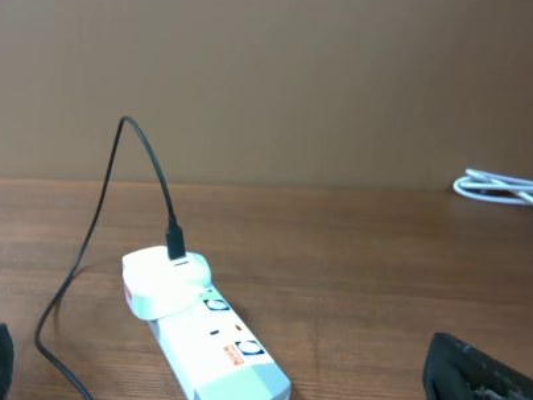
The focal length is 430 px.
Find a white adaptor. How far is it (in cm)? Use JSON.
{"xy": [232, 380], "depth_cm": 28.5}
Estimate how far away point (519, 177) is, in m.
0.61
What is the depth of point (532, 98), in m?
0.56
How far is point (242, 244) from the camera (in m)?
0.49
